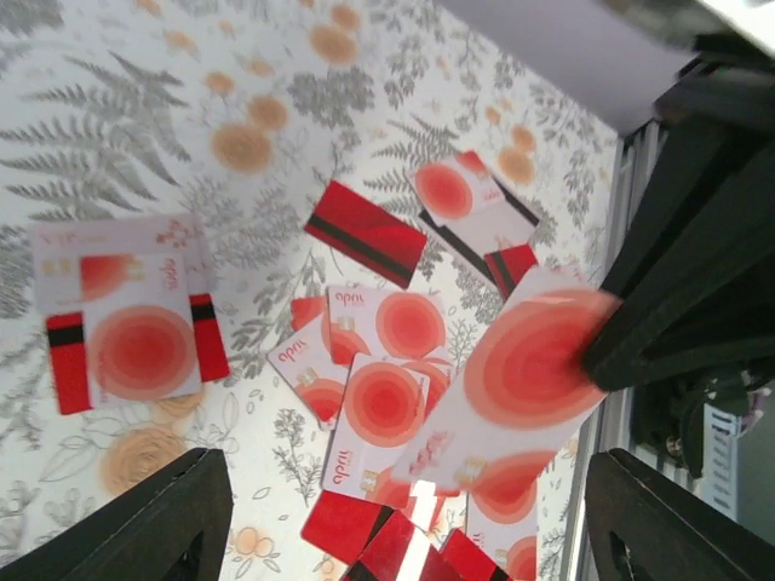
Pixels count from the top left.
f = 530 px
[request] To slide the red-dot card at column 139, row 333 horizontally in the image until it touches the solid red card at column 464, row 556, which way does the red-dot card at column 139, row 333 move, right or left?
Options: right | left
[reply] right
[request] Suppose the wrist-camera picture is spun 180 degrees. Of the solid red card at column 464, row 556 or the red-dot card at column 139, row 333, which ends up closer to the image's bottom?
Options: the red-dot card | the solid red card
[reply] the red-dot card
[request] Seen from in front of a backlit sign showing this photo, does the solid red card at column 464, row 556 appear to the left or right of the red-dot card at column 139, row 333?
Options: left | right
[reply] right
[request] A scan reads the image's pixels row by row starting from the bottom. Which does it reach first, the solid red card at column 464, row 556 or the red-dot card at column 139, row 333?
Options: the red-dot card | the solid red card
[reply] the solid red card
